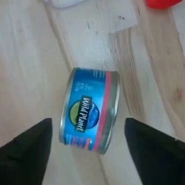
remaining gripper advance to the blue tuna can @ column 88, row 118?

1 inch more.

